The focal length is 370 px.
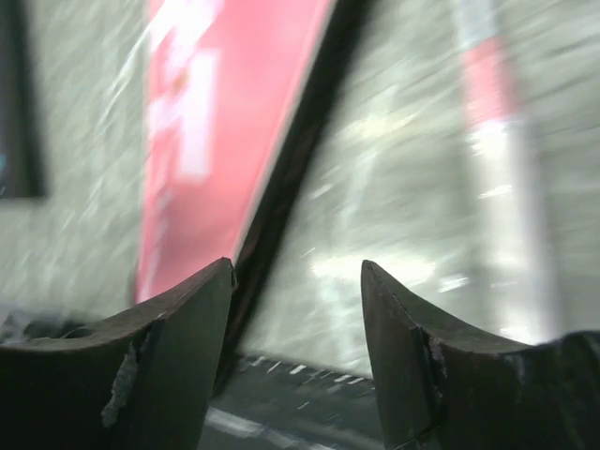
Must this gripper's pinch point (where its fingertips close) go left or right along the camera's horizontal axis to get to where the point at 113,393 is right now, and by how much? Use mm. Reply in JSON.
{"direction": "left", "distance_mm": 27}

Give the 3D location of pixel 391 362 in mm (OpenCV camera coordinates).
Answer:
(21, 35, 93)

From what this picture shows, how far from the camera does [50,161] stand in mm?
434

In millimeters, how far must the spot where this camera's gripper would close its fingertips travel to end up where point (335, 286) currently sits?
123

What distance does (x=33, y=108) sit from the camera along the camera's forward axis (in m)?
0.436

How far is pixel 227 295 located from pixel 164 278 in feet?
0.626

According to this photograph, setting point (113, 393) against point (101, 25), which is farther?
point (101, 25)

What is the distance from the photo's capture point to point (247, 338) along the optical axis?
1.026 ft

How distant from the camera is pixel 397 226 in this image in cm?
24.0

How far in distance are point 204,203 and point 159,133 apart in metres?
0.067

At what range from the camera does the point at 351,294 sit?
26.1cm

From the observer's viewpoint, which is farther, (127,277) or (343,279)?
(127,277)

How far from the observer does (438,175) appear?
22.4 centimetres

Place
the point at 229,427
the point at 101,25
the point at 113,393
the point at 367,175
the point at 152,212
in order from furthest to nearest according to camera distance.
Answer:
the point at 101,25
the point at 229,427
the point at 152,212
the point at 367,175
the point at 113,393

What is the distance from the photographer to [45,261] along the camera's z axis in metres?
0.465

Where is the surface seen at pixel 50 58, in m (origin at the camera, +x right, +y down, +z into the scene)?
(-0.290, -0.186, 0.410)

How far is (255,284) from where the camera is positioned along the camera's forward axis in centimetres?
30.2

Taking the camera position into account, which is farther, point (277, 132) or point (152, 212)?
point (152, 212)

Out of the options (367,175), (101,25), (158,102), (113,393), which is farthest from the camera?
(101,25)

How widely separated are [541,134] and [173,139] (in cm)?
23.9

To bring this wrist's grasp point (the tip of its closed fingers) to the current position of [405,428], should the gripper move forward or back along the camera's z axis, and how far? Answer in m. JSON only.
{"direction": "back", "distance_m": 0.069}

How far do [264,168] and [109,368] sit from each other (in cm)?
19.6

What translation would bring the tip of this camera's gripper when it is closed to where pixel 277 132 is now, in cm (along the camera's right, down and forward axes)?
(-1.4, -7.7, 8.9)

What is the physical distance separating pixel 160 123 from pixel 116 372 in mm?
253

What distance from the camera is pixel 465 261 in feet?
0.727

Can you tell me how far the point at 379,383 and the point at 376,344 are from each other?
1.1cm

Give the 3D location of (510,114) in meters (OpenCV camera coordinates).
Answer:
(0.112, -0.060, 0.202)
